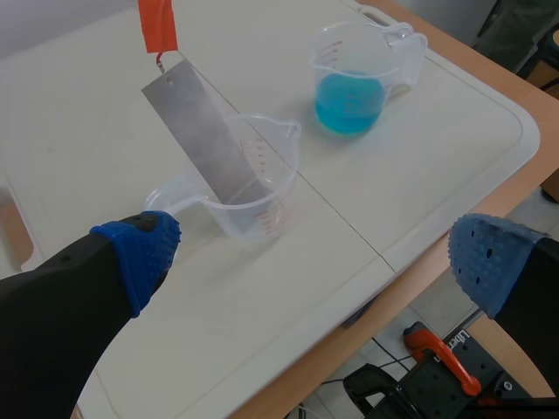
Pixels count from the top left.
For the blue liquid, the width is 7.1cm.
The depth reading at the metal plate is 26.3cm.
